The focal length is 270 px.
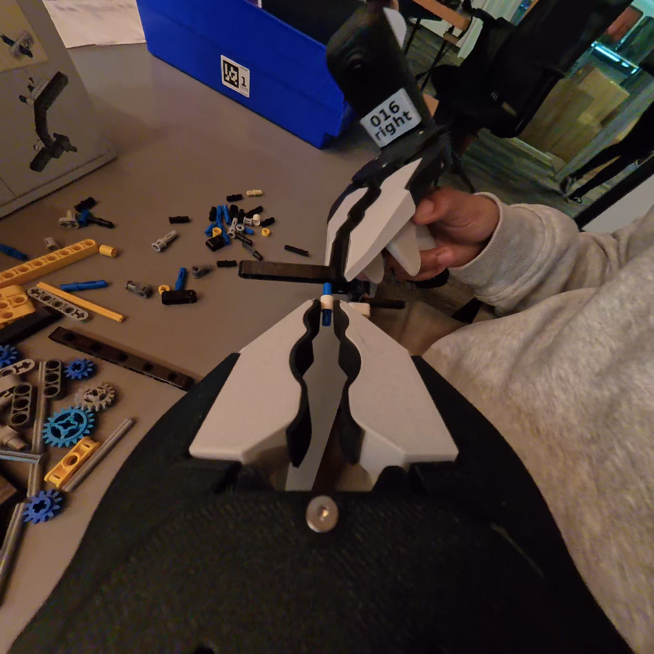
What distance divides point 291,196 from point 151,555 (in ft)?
1.079

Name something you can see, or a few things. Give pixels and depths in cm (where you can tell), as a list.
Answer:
- blue bin (247,63): 33.6 cm
- table (170,159): 28.3 cm
- blue pin (326,311)

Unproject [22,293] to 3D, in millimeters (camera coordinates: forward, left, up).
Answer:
(171, 190, 21)

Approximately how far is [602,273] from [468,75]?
2.268 m

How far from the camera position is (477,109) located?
1.621 meters

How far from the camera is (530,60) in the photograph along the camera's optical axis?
1559mm

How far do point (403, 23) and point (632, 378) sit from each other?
29.6 centimetres

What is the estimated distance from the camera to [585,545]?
0.130m

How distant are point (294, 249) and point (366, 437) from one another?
229 mm

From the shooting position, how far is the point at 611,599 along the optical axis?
0.118 meters

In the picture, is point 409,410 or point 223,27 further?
point 223,27

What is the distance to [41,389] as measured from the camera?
0.152 meters

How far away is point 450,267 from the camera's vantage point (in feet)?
0.900

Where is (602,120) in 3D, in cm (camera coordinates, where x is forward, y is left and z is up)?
(298.9, -300.4, 225.4)

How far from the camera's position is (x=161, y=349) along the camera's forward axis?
187mm

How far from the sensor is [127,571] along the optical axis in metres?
0.043

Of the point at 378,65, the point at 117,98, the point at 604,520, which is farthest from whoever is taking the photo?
the point at 117,98

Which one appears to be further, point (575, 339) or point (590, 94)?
point (590, 94)
